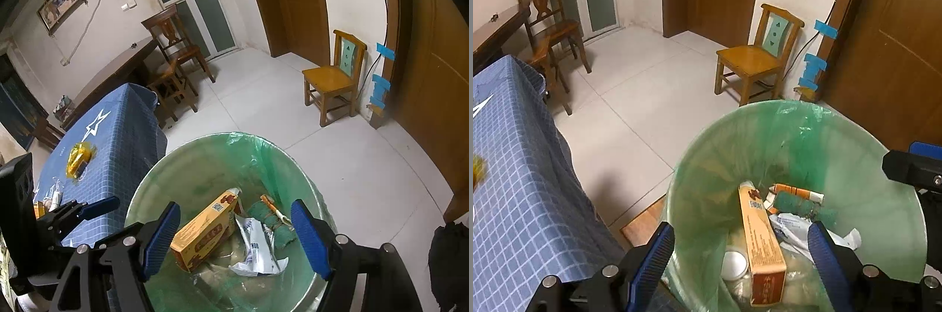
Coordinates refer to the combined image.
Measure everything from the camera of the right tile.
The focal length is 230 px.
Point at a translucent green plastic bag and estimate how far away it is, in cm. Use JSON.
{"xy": [872, 179], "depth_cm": 22.5}
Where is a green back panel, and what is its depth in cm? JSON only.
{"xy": [776, 37], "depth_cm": 99.2}
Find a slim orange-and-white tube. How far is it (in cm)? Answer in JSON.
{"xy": [798, 190], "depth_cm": 29.3}
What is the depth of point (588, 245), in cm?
15.0
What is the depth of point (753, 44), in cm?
116.3
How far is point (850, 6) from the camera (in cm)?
73.5
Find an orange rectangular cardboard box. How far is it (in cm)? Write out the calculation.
Location: (762, 246)
Edges: (746, 245), (778, 241)
Size in the image = sqrt((778 - 746)^2 + (245 - 241)^2) = 32 px
Actual size ≈ 2.8 cm
Depth = focal length * actual size / size in the image = 230 * 2.8 / 32 = 20.1 cm
